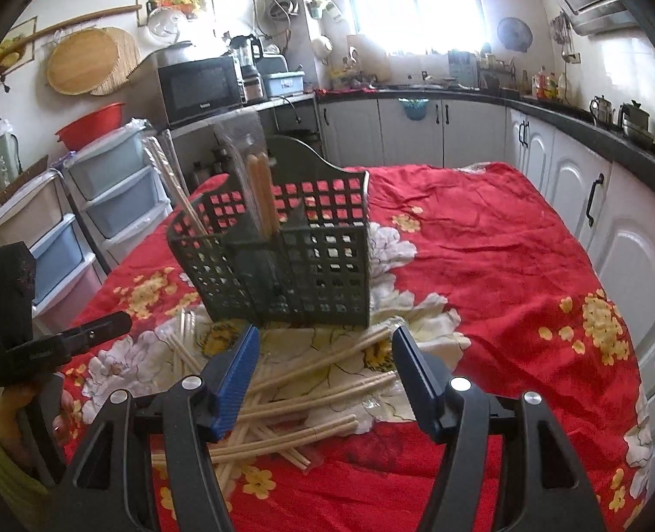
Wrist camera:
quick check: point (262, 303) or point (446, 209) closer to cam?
point (262, 303)
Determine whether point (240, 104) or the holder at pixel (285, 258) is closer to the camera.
holder at pixel (285, 258)
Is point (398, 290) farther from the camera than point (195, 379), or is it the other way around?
point (398, 290)
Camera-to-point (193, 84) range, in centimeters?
78.5
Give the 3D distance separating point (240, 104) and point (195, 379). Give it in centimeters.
128.0
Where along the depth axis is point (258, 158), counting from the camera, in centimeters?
12.4
